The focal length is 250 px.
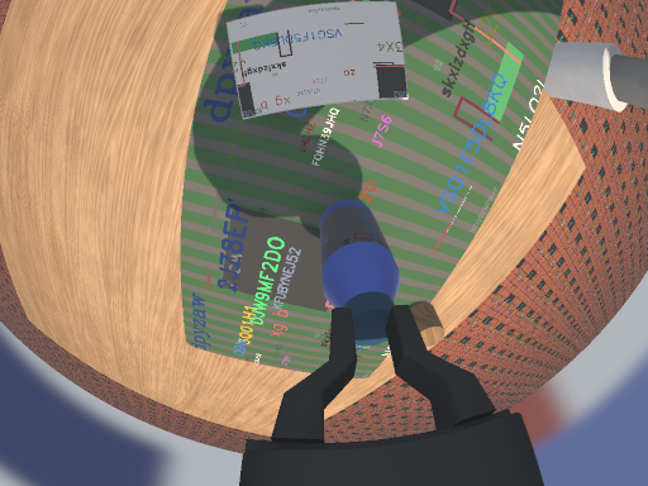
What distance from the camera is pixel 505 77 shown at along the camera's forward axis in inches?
5.92

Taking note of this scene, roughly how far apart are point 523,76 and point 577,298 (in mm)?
2406

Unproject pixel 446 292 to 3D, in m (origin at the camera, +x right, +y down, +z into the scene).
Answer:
(0.145, 0.059, 0.275)

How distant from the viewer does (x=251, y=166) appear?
19.2 cm

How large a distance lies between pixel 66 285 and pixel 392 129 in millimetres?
501

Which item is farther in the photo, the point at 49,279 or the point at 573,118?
the point at 573,118

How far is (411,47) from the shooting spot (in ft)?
0.476

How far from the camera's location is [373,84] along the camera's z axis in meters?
0.107

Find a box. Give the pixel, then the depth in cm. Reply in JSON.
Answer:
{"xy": [318, 56], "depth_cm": 9.9}

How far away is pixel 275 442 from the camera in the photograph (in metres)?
0.064

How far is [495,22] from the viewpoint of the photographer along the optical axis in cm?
12.3

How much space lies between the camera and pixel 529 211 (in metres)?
0.221

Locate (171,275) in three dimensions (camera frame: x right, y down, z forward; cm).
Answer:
(-17.0, 3.6, 24.7)

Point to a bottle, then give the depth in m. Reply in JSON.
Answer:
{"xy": [358, 268], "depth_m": 0.137}

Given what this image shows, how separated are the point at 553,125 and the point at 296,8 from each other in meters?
0.267

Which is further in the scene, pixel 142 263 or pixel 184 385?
pixel 184 385

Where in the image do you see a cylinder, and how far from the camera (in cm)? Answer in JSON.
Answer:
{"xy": [428, 323], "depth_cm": 25.2}

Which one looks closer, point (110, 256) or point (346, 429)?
point (110, 256)

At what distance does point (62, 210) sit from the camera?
195 mm

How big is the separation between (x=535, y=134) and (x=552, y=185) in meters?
0.071
